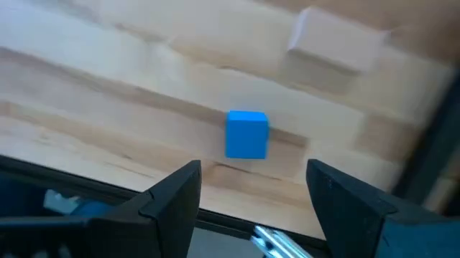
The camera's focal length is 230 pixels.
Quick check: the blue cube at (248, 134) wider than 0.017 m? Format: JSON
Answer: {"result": true}
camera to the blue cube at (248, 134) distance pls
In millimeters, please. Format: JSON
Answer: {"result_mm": 172}
